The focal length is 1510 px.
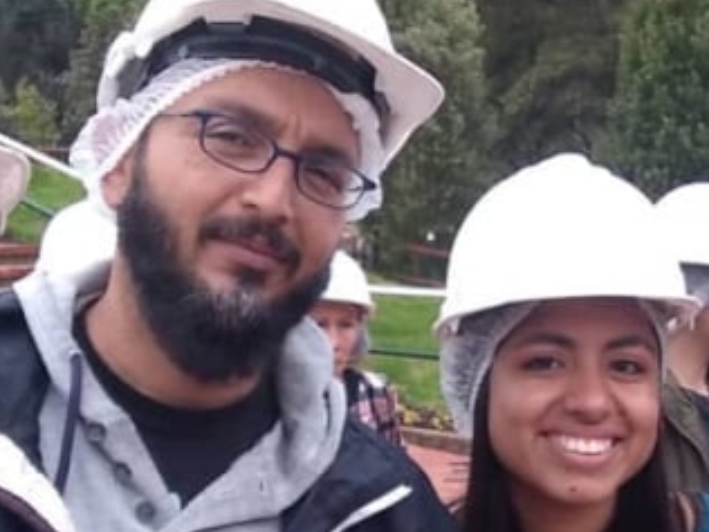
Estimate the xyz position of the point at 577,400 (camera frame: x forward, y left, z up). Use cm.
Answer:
(230, -34, -21)

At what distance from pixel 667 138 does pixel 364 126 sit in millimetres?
21711

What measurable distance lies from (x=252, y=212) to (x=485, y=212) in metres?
0.47

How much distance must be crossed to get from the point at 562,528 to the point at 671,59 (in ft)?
73.7

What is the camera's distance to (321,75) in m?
2.26

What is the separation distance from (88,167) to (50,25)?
4054 centimetres

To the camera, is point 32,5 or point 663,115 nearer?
point 663,115

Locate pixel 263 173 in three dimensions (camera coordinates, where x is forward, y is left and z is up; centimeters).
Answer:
(219, 13, 13)

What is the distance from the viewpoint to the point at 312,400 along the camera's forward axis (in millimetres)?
2184

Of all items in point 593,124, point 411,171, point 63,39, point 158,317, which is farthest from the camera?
point 63,39

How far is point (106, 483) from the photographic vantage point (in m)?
2.07

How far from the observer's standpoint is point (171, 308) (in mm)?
2094

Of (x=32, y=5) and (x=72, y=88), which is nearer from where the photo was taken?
(x=72, y=88)

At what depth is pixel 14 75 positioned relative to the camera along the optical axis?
4318 centimetres

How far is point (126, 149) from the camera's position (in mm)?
2305

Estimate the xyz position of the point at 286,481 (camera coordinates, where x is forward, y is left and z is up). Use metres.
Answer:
(2.07, 0.09, -0.29)

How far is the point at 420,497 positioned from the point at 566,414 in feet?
0.96

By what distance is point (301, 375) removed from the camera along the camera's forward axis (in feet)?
7.29

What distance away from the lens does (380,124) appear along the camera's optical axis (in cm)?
243

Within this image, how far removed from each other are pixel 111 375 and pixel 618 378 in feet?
2.57

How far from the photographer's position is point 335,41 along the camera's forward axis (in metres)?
2.28

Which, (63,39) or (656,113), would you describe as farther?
(63,39)

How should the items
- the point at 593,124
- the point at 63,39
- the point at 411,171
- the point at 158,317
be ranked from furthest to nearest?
the point at 63,39 > the point at 593,124 > the point at 411,171 > the point at 158,317
